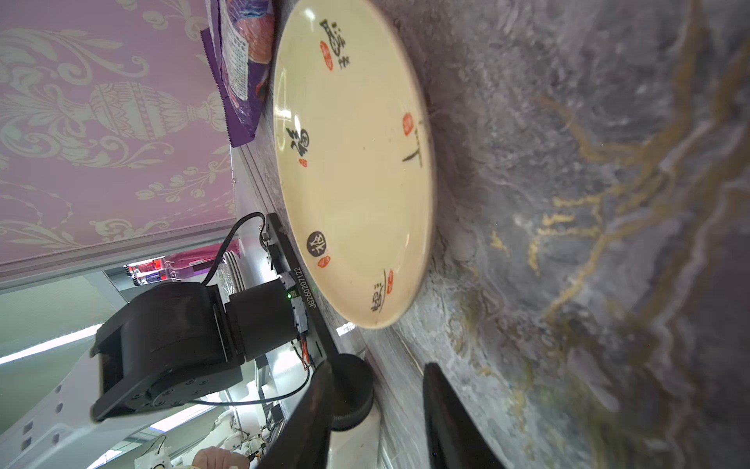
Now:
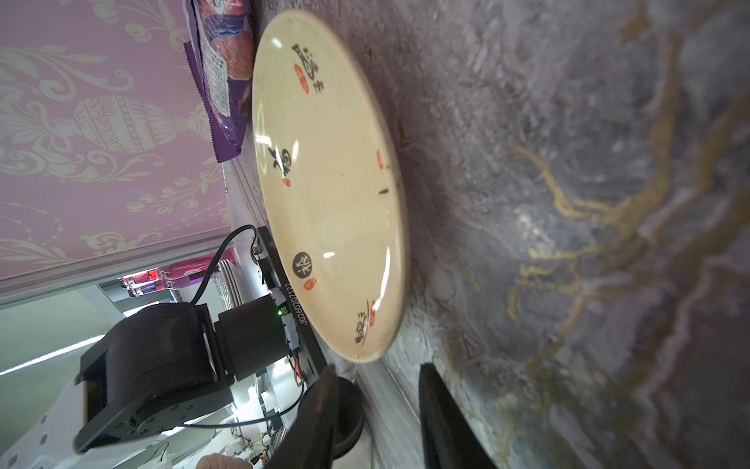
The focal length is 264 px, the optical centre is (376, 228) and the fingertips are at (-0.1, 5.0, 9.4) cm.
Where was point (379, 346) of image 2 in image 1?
[398, 309]
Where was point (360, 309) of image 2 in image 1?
[376, 281]
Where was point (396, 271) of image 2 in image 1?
[419, 235]
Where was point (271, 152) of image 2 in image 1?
[289, 132]
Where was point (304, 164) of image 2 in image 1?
[322, 142]
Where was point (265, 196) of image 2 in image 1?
[281, 176]
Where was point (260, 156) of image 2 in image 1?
[278, 135]
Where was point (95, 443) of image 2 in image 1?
[111, 413]
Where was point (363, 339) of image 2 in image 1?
[381, 307]
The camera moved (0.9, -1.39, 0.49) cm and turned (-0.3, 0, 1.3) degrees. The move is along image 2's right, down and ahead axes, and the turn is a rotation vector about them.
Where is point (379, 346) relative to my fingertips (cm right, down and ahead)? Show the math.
Match in image 1: (398, 309)
Lens distortion: small
Corrected for the turn = (398, 309) rotated by (0.3, 0, -1.3) degrees = (400, 307)
Disparity in y = 307 - 346 = -39 px
Pixels from centre = 307 - 228 = 79 px
Depth = (focal length * move down - pixels from centre * move ahead) / disparity = (264 * (-1.39) - 79 * 0.49) / (-39) = (-366.96 - 38.71) / (-39) = -405.67 / (-39) = 10.4 cm
Right of the camera ≈ 0.1 cm
Down from the camera ≈ 4.3 cm
Offset = (right, down, depth) - fingertips = (0.1, 4.3, 10.4) - (-0.1, 5.0, 9.4) = (0.2, -0.7, 1.0) cm
Would closing now pinch that exact spot? maybe
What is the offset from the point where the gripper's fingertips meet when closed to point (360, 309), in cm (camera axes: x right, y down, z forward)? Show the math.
Match in image 1: (376, 281)
Lens distortion: small
Corrected for the turn = (376, 281) rotated by (0.3, 0, -1.3) degrees = (377, 280)
Disparity in y = 280 - 309 = -29 px
Pixels from centre = 280 - 228 = 52 px
Depth = (focal length * move down - pixels from centre * move ahead) / disparity = (264 * (-1.39) - 52 * 0.49) / (-29) = (-366.96 - 25.48) / (-29) = -392.44 / (-29) = 13.5 cm
Right of the camera ≈ -0.8 cm
Down from the camera ≈ 3.9 cm
Offset = (right, down, depth) - fingertips = (-0.8, 3.9, 13.5) - (-0.1, 5.0, 9.4) = (-0.7, -1.1, 4.1) cm
Would closing now pinch that exact spot? no
